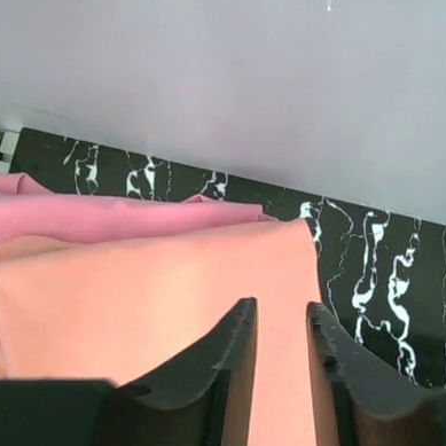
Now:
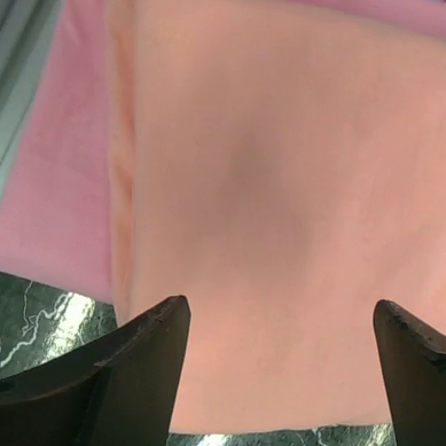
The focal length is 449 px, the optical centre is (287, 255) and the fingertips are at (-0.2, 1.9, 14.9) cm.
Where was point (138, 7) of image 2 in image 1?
out of view
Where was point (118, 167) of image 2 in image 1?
[1, 371]
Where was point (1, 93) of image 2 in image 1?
out of view
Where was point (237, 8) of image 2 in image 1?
[54, 260]
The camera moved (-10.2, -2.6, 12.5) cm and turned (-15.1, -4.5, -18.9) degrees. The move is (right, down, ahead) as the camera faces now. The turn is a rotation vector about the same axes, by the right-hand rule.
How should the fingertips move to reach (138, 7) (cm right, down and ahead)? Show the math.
Match in image 1: out of view, so can't triangulate
Estimated depth ≈ 17.8 cm
Right of the camera ≈ -6.0 cm
Down from the camera ≈ -10.0 cm
Offset = (right, down, depth) - fingertips = (-6.0, -10.0, 17.8) - (-0.2, 1.9, 14.9) = (-5.8, -11.9, 2.9) cm
Is that point where the fingertips would close? no
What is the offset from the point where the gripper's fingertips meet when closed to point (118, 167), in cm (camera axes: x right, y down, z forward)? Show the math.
Match in image 1: (1, 371)
Lens distortion: too large to triangulate
Estimated depth ≈ 20.9 cm
Right of the camera = (x - centre x) × depth / focal length = (118 - 287) × 20.9 / 449 = -7.9 cm
Down from the camera = (y - centre y) × depth / focal length = (167 - 255) × 20.9 / 449 = -4.1 cm
Offset = (right, down, depth) - fingertips = (-7.9, -4.1, 20.9) - (-0.2, 1.9, 14.9) = (-7.7, -6.0, 6.0) cm
Is that point where the fingertips would close? no
